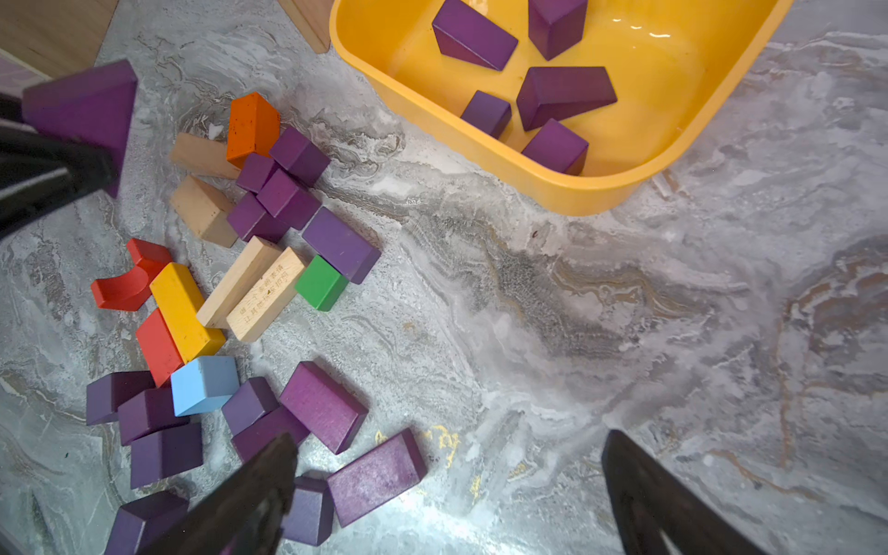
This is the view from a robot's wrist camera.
Quick check: width of the green block seen at (322, 282)? Roughly is fine. Side to side, the width of the green block seen at (322, 282) is about 3 cm.
i need the depth for the purple brick seen at (328, 234)
Roughly is fine. The purple brick seen at (328, 234) lies at roughly 24 cm from the camera.
i need the depth for the purple bar seen at (146, 415)
Roughly is fine. From where the picture was taken, the purple bar seen at (146, 415) is about 23 cm away.
How far is the yellow-orange storage bin seen at (676, 51) from the purple brick seen at (328, 234)? Roughly is fine. Between the yellow-orange storage bin seen at (676, 51) and the purple brick seen at (328, 234), the distance is 27 cm.
